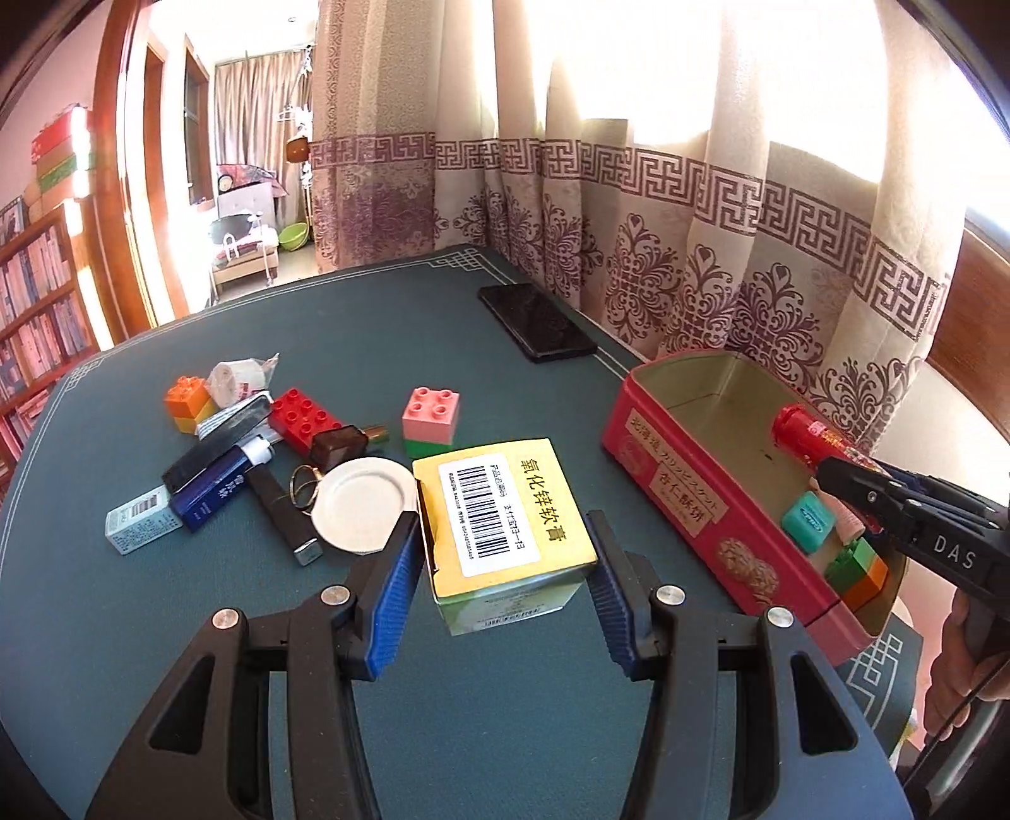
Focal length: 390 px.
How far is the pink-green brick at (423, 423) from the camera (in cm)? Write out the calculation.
Real size ≈ 3.6 cm
Edge pixels: (401, 421), (456, 427)
Size in the image = sqrt((456 - 401)^2 + (427 - 421)^2) = 55 px
Distance = focal length * real size / size in the image = 390 * 3.6 / 55 = 25.5 cm
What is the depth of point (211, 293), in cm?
243.8
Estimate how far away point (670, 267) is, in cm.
34.4
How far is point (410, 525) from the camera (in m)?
0.11
